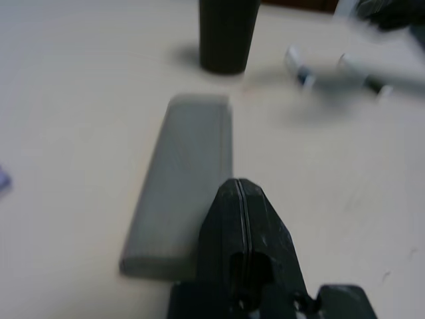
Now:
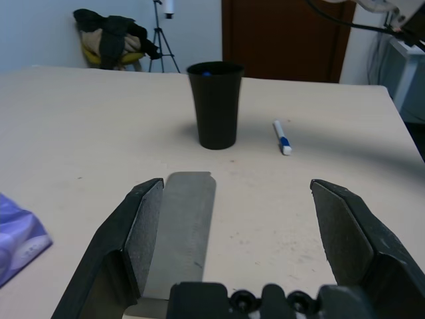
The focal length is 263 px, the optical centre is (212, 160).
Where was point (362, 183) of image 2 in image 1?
[401, 123]
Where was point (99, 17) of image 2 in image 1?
out of view
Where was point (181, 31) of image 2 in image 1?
out of view
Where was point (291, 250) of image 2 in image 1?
[334, 196]
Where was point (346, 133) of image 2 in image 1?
[371, 68]
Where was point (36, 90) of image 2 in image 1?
out of view
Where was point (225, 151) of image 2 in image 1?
[234, 78]
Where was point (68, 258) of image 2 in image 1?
[36, 203]
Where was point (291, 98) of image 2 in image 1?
[302, 26]
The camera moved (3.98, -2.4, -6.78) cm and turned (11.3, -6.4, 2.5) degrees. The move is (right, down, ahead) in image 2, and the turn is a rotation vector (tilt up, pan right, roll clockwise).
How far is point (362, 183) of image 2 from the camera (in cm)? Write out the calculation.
In image 1: (401, 123)
Lens distortion: small
Without the rotation = (401, 123) rotated by (-11.3, 6.4, -2.5) degrees = (446, 165)
Shift in x = 446 − 362 = 84 px
Pixels from centre = 446 − 212 = 234 px
Depth = (focal length × move right − pixels from centre × move ahead) ÷ shift = (263 × 3.98 − 234 × (-6.78)) ÷ 84 = (1046.74 − (-1586.52)) ÷ 84 = 2633.26 ÷ 84 = 31.3 cm
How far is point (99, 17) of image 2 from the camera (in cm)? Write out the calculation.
In image 1: out of view, so can't triangulate
Depth ≈ 154.3 cm
